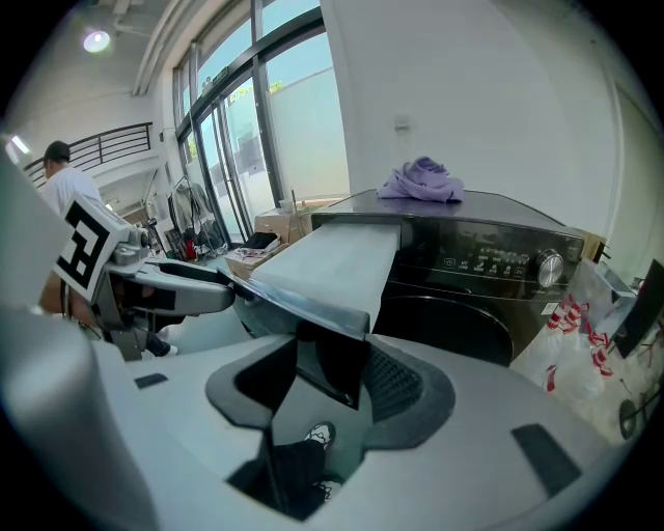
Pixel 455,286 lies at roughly 9.4 in from the camera.
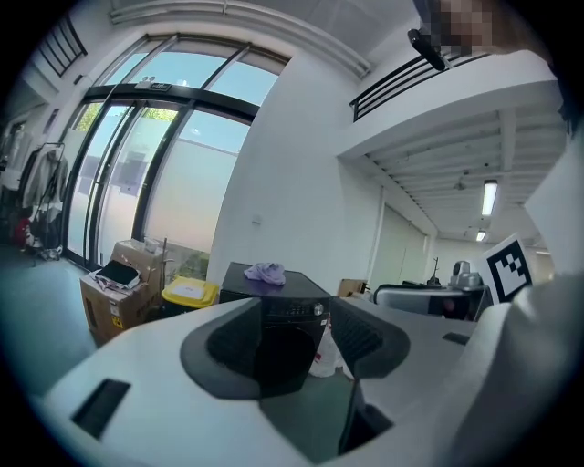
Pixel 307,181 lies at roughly 61.3 in from the camera.
